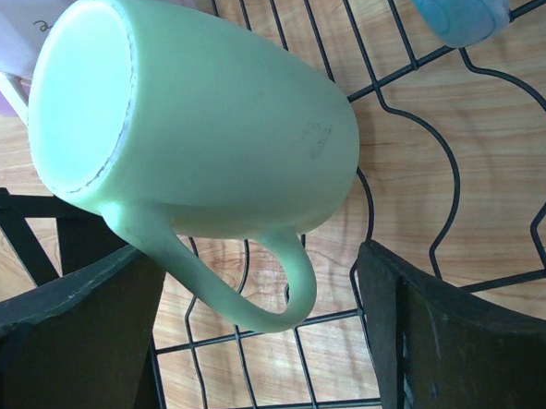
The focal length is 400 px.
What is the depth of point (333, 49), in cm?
21.0
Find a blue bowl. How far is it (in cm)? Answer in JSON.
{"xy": [460, 4], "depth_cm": 10.3}
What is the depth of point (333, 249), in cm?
20.4
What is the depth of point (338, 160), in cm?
14.1
